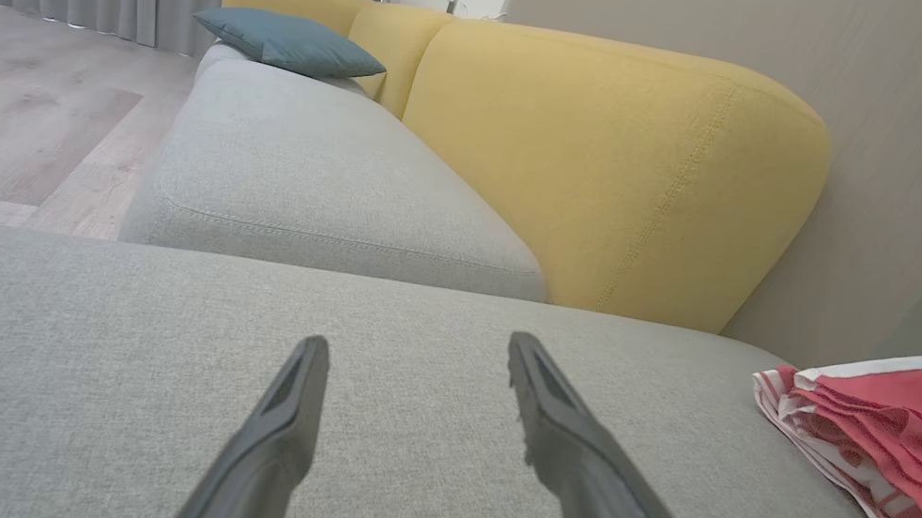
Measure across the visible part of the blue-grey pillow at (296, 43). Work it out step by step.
Real size ≈ 66.0 cm
Edges: (195, 14), (385, 69)
Apparent size = √((385 - 195)² + (69 - 14)²) = 198 px
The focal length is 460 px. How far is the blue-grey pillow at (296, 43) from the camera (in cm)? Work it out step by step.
Depth = focal length × real size / apparent size = 460 × 66.0 / 198 = 153.3 cm
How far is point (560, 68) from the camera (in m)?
0.819
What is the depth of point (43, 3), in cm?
267.3
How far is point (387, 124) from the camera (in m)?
1.129
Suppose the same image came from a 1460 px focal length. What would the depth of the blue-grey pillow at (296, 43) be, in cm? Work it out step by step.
Depth = focal length × real size / apparent size = 1460 × 66.0 / 198 = 486.7 cm
